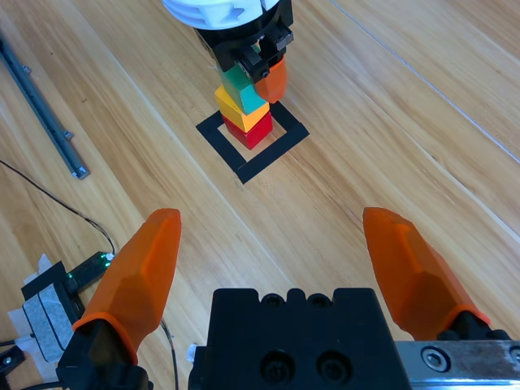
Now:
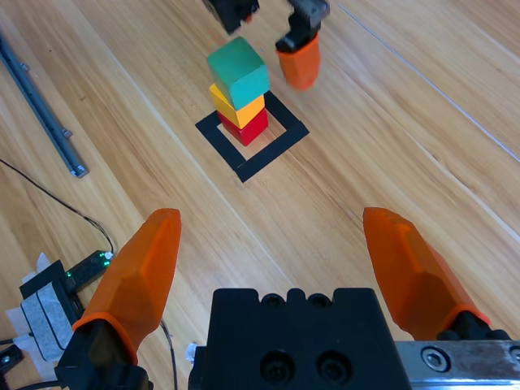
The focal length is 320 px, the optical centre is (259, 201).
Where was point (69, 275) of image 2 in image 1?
[70, 276]
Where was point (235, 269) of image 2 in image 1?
[235, 270]
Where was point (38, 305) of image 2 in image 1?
[40, 307]
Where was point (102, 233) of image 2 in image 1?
[103, 234]
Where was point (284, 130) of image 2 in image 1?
[285, 131]
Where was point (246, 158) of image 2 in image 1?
[247, 160]
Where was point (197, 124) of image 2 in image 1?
[197, 126]
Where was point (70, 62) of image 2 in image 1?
[71, 65]
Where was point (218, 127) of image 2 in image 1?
[219, 128]
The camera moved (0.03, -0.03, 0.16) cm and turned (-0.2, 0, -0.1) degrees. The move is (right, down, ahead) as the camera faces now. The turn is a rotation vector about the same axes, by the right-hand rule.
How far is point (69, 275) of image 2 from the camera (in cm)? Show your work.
Same point in image 1: (70, 276)
Lens distortion: small
Without the rotation = (70, 276) rotated by (0.2, 0, 0.1) degrees = (70, 274)
Disparity in x = 70 - 69 = 1 px, too small to triangulate
Depth: about 35.5 cm
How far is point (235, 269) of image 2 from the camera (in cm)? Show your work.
Same point in image 1: (235, 270)
Lens distortion: small
Without the rotation = (235, 270) rotated by (0.2, 0, 0.1) degrees = (235, 269)
Disparity in x = 235 - 235 = 0 px, too small to triangulate
Depth: about 35.3 cm
